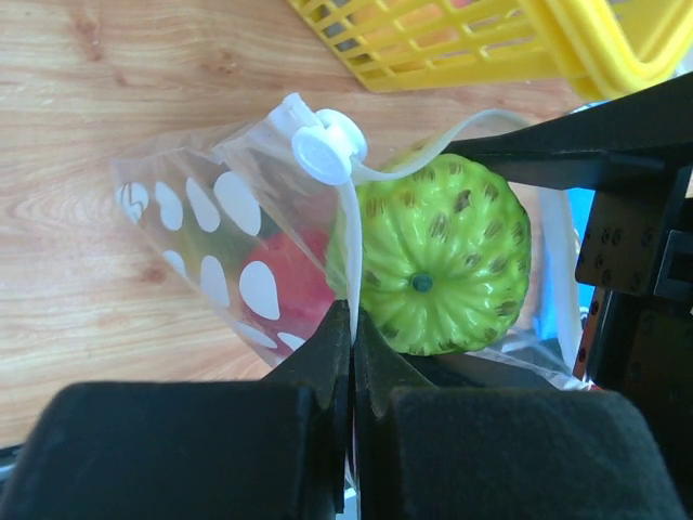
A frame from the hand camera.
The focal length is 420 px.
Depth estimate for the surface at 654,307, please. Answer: Around 138 mm.
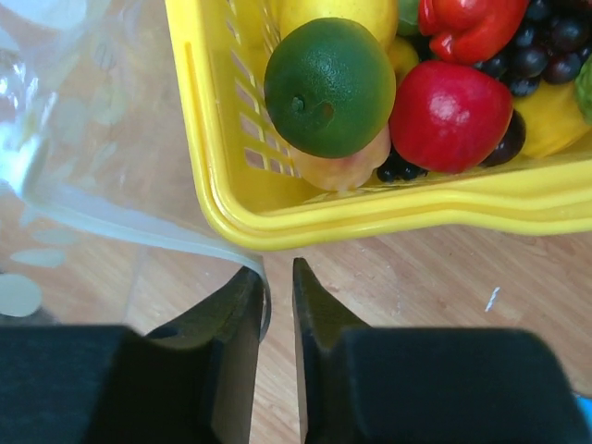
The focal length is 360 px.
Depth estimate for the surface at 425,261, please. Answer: Around 353 mm.
